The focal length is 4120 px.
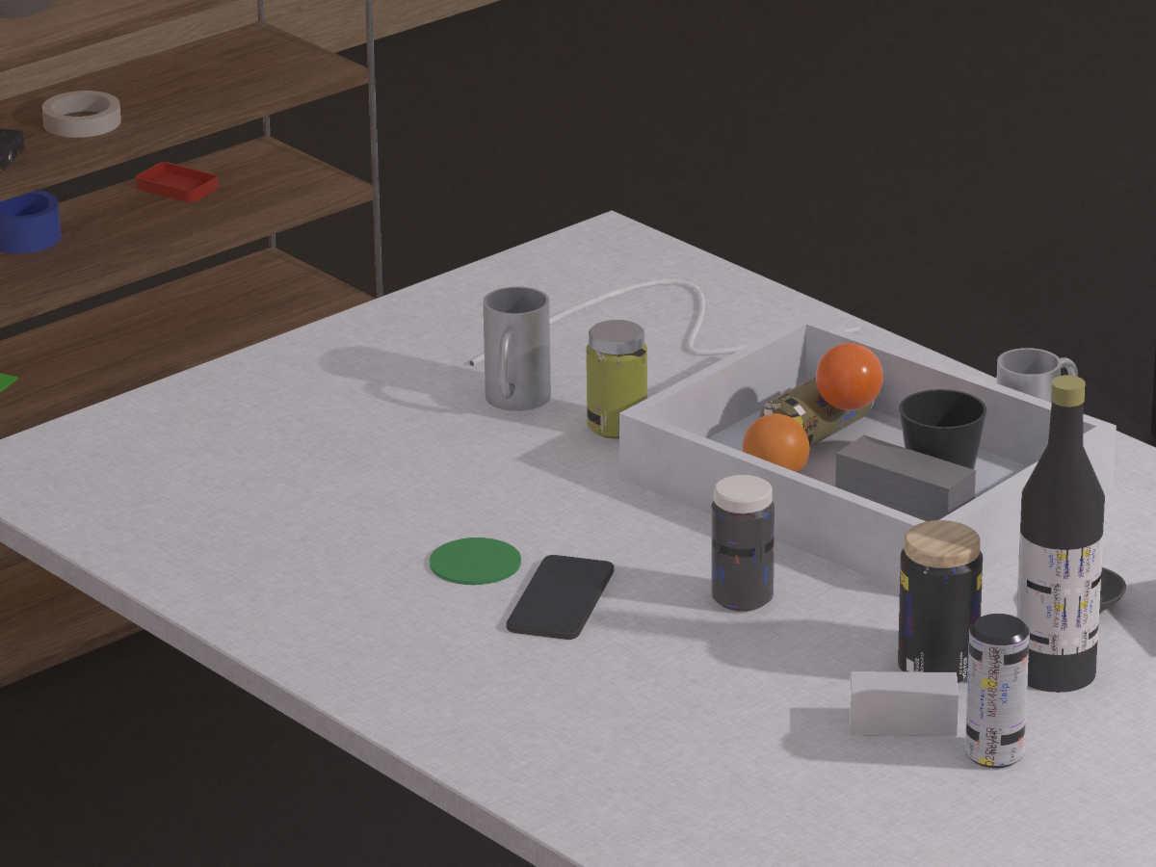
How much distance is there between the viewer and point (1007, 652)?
3.643m

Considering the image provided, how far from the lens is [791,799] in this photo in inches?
144.06

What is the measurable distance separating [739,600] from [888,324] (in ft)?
7.998

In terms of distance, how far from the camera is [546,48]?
7.390m

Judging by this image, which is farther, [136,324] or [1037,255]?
[1037,255]

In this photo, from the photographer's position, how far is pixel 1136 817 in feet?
11.893

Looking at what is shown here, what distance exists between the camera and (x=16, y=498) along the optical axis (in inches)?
164.98

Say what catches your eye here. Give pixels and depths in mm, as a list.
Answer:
- bottle [1062,551]: 3752 mm
- jar [742,542]: 3923 mm

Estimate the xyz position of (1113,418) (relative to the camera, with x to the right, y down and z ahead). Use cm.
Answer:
(78.5, -2.2, 604.7)

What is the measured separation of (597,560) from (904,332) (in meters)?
2.342

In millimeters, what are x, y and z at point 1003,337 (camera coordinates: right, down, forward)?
(649, -146, 6297)

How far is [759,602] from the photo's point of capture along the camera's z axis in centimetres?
395.7

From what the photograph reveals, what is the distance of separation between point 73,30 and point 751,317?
106.9 centimetres

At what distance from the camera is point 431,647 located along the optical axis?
153.85 inches

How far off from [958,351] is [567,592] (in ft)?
7.758

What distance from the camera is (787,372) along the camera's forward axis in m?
4.360

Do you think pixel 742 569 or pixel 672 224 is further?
pixel 672 224

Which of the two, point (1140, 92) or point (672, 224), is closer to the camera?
point (672, 224)
